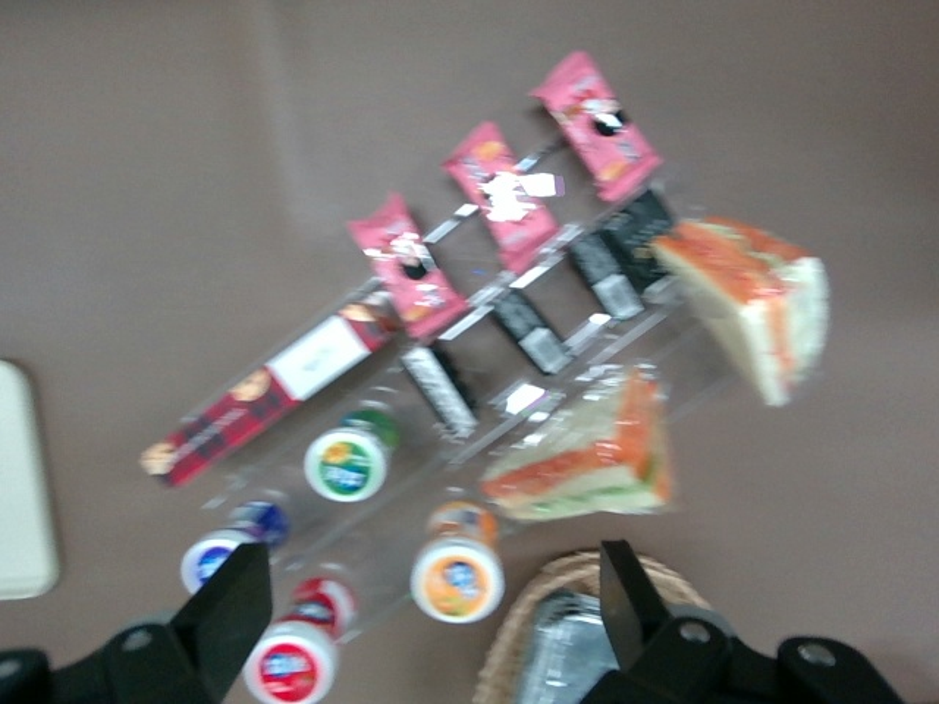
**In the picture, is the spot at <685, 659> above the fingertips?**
no

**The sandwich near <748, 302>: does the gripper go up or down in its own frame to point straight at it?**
up

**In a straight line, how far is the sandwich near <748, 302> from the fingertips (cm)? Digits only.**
24.6

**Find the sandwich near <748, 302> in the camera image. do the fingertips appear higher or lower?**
lower

